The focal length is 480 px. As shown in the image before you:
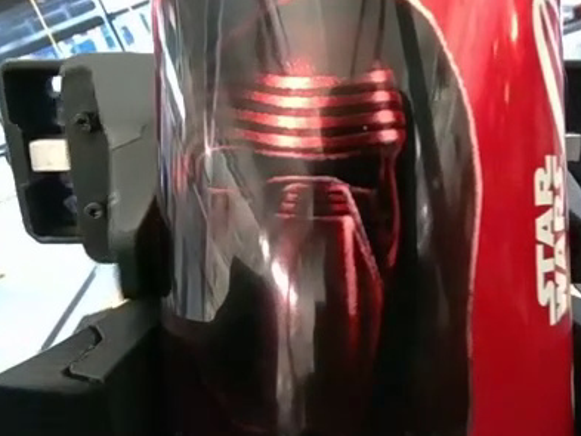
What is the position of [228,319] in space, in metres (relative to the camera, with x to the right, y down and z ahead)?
(-0.009, 0.015, 0.070)

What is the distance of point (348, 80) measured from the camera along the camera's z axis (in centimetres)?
6.5

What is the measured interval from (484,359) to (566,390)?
0.01 m

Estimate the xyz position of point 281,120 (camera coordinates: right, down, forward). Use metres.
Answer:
(-0.001, -0.014, 0.066)

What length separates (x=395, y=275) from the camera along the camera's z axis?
67 millimetres

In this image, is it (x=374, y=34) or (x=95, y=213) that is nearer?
(x=374, y=34)

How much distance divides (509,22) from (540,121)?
0.049 feet

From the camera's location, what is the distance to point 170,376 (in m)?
0.07

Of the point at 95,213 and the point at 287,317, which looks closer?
the point at 287,317

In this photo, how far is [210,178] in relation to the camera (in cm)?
7.1

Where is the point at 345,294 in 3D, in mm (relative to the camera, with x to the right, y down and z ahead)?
(8, 11, 67)

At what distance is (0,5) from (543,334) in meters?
5.02

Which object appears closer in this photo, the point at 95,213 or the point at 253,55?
the point at 253,55

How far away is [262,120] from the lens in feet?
0.22

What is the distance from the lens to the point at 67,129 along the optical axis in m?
0.16

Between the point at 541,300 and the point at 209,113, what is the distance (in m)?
0.06

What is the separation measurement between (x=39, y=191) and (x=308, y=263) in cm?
14.2

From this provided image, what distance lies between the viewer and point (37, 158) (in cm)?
17.1

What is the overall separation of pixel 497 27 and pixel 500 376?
49 mm

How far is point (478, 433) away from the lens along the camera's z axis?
6.6 cm

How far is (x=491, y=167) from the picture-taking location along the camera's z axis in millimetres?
66
